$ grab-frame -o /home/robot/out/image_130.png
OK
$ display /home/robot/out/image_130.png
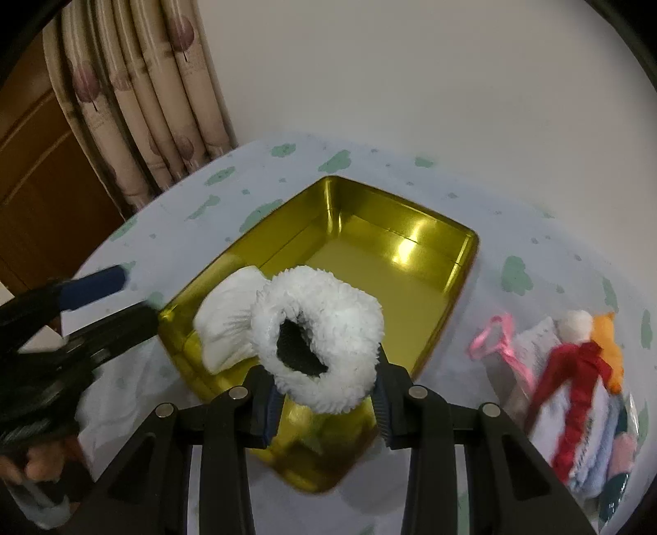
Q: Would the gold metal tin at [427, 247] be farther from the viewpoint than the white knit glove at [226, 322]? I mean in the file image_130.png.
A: Yes
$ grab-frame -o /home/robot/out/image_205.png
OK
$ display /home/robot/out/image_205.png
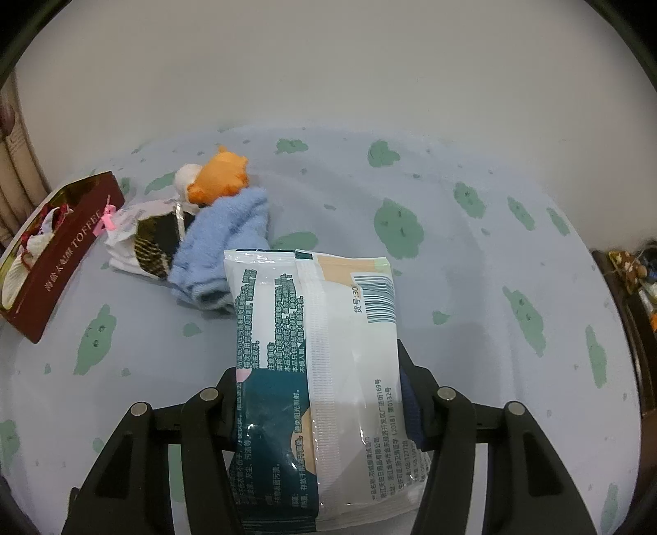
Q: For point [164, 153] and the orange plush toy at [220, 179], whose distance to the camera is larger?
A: Point [164, 153]
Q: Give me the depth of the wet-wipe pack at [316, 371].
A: Approximately 9.1 centimeters
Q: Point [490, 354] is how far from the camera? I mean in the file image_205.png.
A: Approximately 14.6 centimeters
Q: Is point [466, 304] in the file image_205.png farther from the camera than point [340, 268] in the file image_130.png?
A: No
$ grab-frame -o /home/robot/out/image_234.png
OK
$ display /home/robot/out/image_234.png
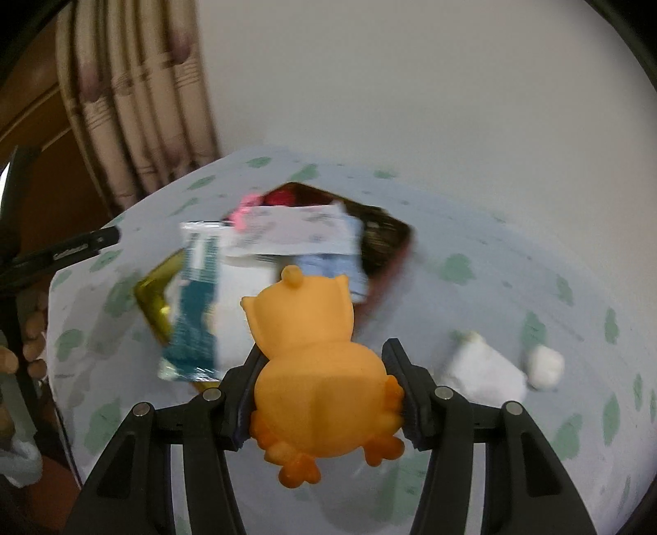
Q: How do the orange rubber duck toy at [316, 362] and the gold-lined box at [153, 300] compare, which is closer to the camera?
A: The orange rubber duck toy
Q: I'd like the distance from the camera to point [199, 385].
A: Approximately 14.5 centimeters
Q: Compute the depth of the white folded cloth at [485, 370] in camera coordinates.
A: Approximately 16.4 centimeters
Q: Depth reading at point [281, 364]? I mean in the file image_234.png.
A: Approximately 8.3 centimeters
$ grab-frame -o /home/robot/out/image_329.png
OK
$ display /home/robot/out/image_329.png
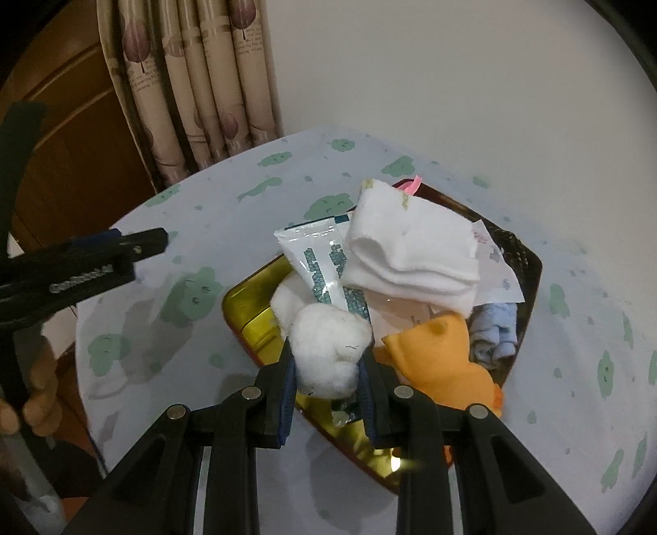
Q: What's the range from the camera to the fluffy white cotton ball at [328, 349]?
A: Approximately 10.1 centimeters
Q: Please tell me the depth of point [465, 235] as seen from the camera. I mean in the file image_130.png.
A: Approximately 20.3 centimeters
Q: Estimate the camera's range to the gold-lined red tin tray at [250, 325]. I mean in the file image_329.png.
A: Approximately 19.2 centimeters
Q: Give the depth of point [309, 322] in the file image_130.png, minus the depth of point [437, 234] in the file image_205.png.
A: -12.5 centimeters
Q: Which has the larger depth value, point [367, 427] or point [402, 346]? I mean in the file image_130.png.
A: Point [402, 346]
